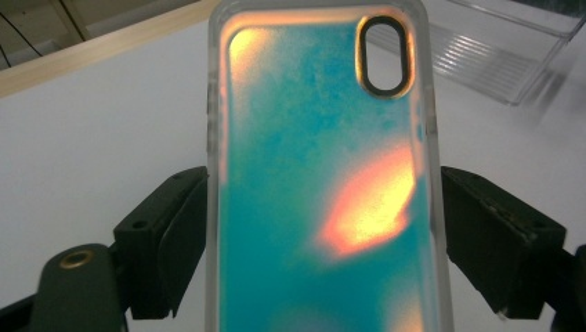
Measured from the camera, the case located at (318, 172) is 8.5cm away.
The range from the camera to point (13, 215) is 21.5cm.
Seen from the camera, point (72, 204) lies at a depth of 22.1cm.
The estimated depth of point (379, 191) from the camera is 8.5cm.
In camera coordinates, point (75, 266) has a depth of 6.1cm.
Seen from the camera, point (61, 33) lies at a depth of 118.3cm.
